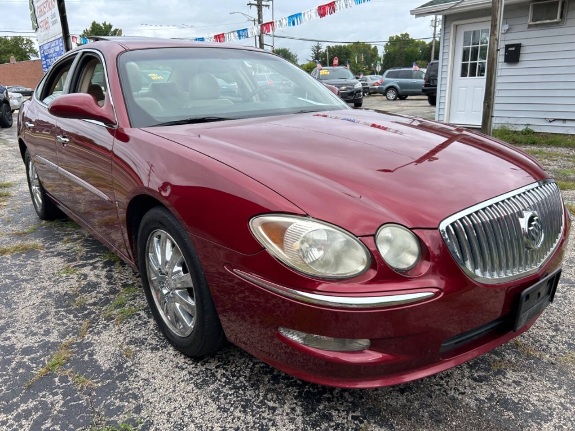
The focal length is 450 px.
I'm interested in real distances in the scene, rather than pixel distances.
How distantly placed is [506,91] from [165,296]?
9348 mm

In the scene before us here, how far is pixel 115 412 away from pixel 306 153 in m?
1.35

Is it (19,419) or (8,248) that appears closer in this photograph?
(19,419)

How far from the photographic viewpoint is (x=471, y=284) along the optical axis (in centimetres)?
157

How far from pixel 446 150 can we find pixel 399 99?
23.1 metres

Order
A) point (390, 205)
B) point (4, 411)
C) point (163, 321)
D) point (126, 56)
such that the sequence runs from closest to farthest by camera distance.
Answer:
1. point (390, 205)
2. point (4, 411)
3. point (163, 321)
4. point (126, 56)

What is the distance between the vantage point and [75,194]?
313 centimetres

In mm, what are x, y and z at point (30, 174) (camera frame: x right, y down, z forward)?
(-2557, -409, 4492)

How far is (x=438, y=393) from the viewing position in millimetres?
1934

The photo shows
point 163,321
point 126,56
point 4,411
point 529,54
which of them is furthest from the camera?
point 529,54

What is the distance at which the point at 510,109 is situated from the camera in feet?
31.1

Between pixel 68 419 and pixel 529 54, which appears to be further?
pixel 529 54

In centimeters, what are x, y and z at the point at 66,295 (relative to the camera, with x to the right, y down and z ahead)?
(-143, 52, 292)

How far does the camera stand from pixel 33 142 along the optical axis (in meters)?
3.98

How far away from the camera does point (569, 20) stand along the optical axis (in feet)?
26.9

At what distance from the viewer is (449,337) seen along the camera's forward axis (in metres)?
1.59

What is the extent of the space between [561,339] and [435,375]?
2.52ft

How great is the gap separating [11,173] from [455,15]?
9.15 m

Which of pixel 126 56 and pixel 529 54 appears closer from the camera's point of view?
pixel 126 56

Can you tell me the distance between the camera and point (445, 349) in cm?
161

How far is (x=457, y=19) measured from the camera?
382 inches

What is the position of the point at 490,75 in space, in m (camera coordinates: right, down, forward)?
(3.22, -2.23, 7.16)

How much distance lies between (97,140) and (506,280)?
2.23 metres
